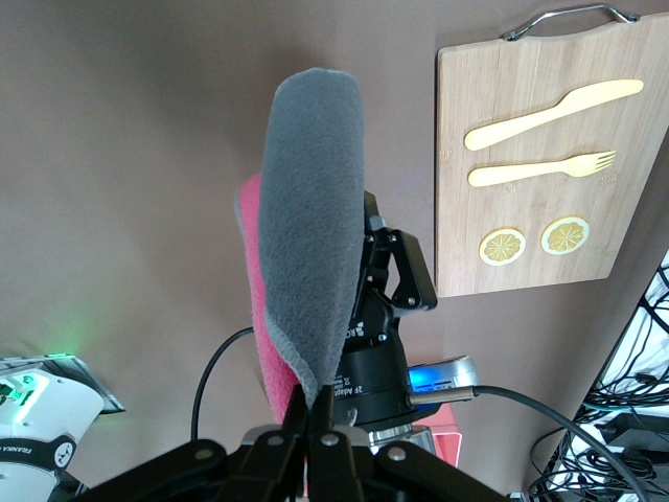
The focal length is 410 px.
- Need depth of pixel (89,370) from the camera. (Unit: meters) Use a full sentence.
- The estimated depth of pixel (89,370) from the camera is 0.714 m.
- I'm trying to tell which is farther from the camera, pixel (155,358) or pixel (74,77). Use a full sentence.
- As for pixel (155,358) and pixel (74,77), the farther away is pixel (155,358).
- Looking at this photo, what's the depth of pixel (462,256) in meters? Use a full sentence.
- Pixel (462,256) lies at roughly 0.534 m from the camera.
- Estimate depth: pixel (433,18). (Unit: meters) Use a full sentence.
- Pixel (433,18) appears at a camera distance of 0.361 m.
- Tell me the distance from the viewpoint to pixel (539,222). (Unit: meters) Use a full sentence.
- The camera is separated from pixel (539,222) by 0.499 m.
- How far does pixel (415,439) lie from the point of view of this shot in meters? Use a full sentence.
- By my estimate, pixel (415,439) is 0.284 m from the camera.
- Pixel (74,77) to pixel (539,222), how far in meters? Use a full sentence.
- Pixel (539,222) lies at a distance from pixel (74,77) of about 0.535 m.
- what's the real distance pixel (433,18) to pixel (89,370)
(Unit: meters) Use a full sentence.
- Taking depth into account, pixel (433,18) and pixel (89,370) are 0.760 m apart.
